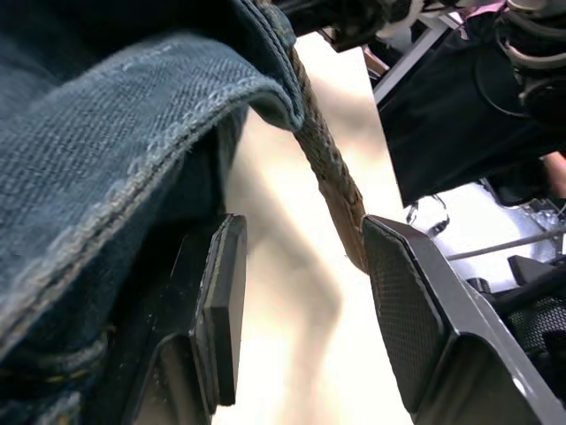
<question>What's the distance between the spot at pixel (208, 304) and the spot at pixel (127, 65)? (in centimeters) Answer in a sentence.</question>
<answer>The distance separating the spot at pixel (208, 304) and the spot at pixel (127, 65) is roughly 4.5 cm.</answer>
<question>Which has the larger depth value, the spot at pixel (294, 293) or the spot at pixel (174, 261)? Answer in a sentence.</question>
<answer>Checking the spot at pixel (294, 293) against the spot at pixel (174, 261), the farther from the camera turns out to be the spot at pixel (294, 293).</answer>
<question>What distance is the spot at pixel (268, 207) from the camera at? (in centimeters) Answer in a sentence.</question>
<answer>The camera sees the spot at pixel (268, 207) at a depth of 14.9 cm.</answer>
<question>From where this photo was taken, how far away is the spot at pixel (208, 304)? (in centimeters) Answer in a sentence.</question>
<answer>Measured from the camera, the spot at pixel (208, 304) is 5.8 cm away.</answer>
<question>Where along the depth axis is the spot at pixel (129, 212), counting from the camera? (in centimeters) Answer in a sentence.</question>
<answer>Looking through the camera, the spot at pixel (129, 212) is about 5.1 cm away.</answer>
<question>How far does the spot at pixel (290, 395) lie from the point of view of this shot? (in centimeters) Answer in a sentence.</question>
<answer>In camera coordinates, the spot at pixel (290, 395) has a depth of 11.0 cm.</answer>
